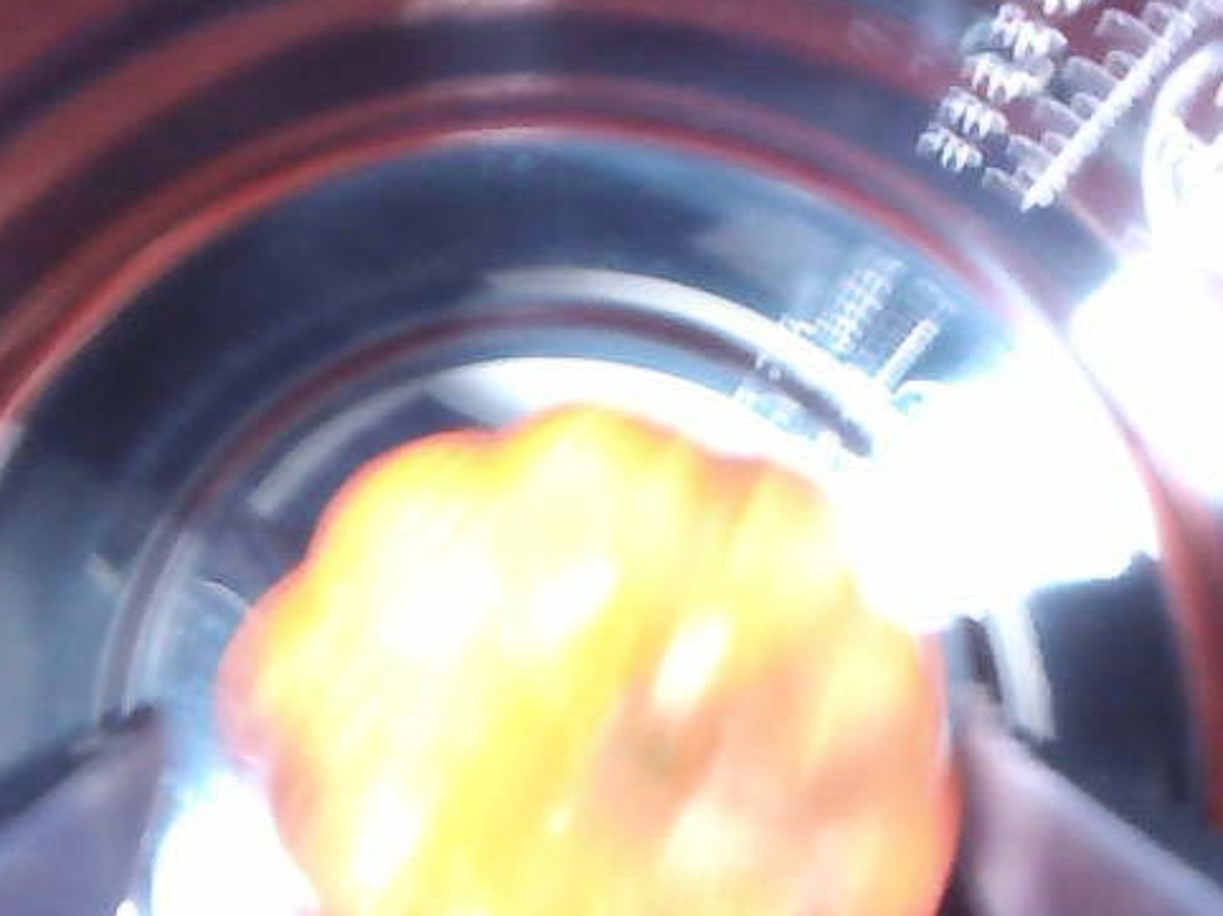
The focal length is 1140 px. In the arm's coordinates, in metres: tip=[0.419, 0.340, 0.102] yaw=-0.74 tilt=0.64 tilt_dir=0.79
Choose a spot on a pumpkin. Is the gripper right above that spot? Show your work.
Pumpkin: pixel (597, 754)
Spot straight below the gripper: (562, 729)
Offset right in the picture ≈ 0.003 m
Offset up in the picture ≈ -0.004 m
Picture right, in the arm's axes = (cos(yaw), sin(yaw)) = (cos(-0.74), sin(-0.74)) = (0.738, -0.674)
Picture up, in the arm's axes = (-sin(yaw), cos(yaw)) = (0.674, 0.738)
Move = offset right · picture right + offset up · picture up = 0.003 · (0.738, -0.674) + (-0.004) · (0.674, 0.738) = (0.000, -0.005) m
Target = tip + move = (0.419, 0.340) + (0.000, -0.005) = (0.419, 0.335) m
Distance to move = √(0.000² + (-0.005)²) = 0.005 m
Lined up (within 0.02 m)? 0.005 < 0.02, so yes
